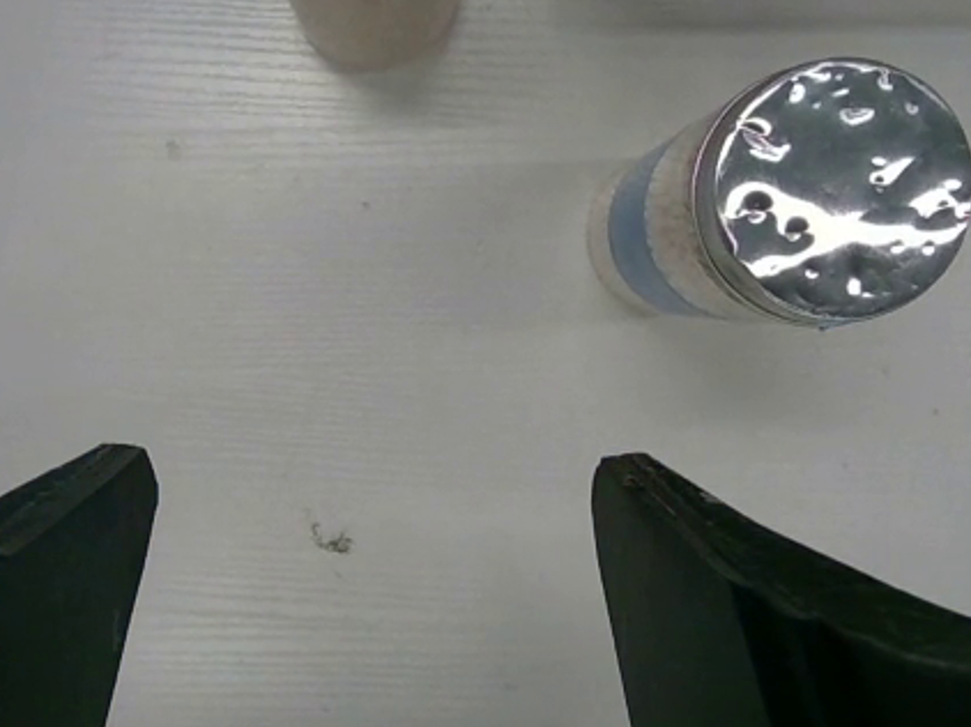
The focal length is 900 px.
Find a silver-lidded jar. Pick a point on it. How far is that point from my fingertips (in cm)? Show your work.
Where the fingertips would meet: pixel (369, 466), depth: about 14.9 cm
Silver-lidded jar: pixel (813, 205), depth: about 19.1 cm
Forward = object depth - fingertip depth = 19.1 - 14.9 = 4.2 cm
Right of the fingertips: about 9.3 cm
Down from the fingertips: about -5.1 cm
Distance = sqrt(forward^2 + right^2 + down^2) = sqrt(4.2^2 + 9.3^2 + (-5.1)^2) = 11.4 cm
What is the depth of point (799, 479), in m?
0.344
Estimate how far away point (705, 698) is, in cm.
9.7
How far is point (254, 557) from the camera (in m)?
0.349
